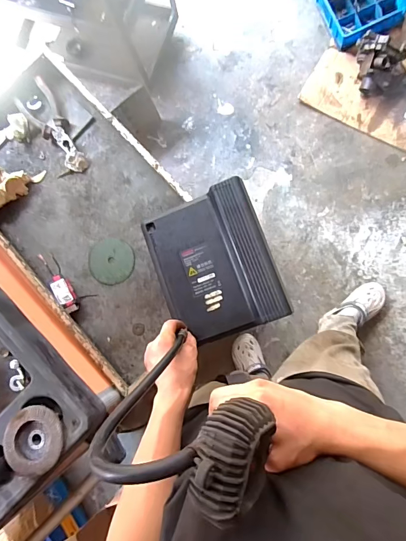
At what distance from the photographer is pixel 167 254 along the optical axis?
2.110 feet

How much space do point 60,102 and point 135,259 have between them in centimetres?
34.9

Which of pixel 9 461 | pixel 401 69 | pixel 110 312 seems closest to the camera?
pixel 9 461

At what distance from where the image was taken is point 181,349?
53.3cm

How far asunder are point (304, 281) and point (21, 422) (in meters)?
1.011

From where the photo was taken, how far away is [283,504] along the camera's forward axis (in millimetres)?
286

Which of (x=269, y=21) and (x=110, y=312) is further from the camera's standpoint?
(x=269, y=21)

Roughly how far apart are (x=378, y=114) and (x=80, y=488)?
4.602 feet

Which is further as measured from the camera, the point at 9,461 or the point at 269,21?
the point at 269,21

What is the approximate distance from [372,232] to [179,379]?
3.403 feet

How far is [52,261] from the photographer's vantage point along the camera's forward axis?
72.3 centimetres

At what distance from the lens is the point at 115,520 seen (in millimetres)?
407

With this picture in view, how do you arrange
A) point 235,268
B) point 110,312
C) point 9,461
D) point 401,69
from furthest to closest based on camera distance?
point 401,69, point 110,312, point 235,268, point 9,461

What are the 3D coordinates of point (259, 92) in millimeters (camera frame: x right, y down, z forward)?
(206, -652, 1326)

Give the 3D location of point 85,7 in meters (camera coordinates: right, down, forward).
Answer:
(-0.345, -0.771, 1.063)

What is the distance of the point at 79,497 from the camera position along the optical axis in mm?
548

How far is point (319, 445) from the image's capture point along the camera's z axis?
13.28 inches

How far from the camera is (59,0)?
1044 mm

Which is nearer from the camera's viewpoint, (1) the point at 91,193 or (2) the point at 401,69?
(1) the point at 91,193

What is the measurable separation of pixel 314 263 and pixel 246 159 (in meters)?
0.454

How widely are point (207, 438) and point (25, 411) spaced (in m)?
0.372

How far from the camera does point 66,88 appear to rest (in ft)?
2.363

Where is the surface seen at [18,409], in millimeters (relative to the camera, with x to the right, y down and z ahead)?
(-265, 200, 520)
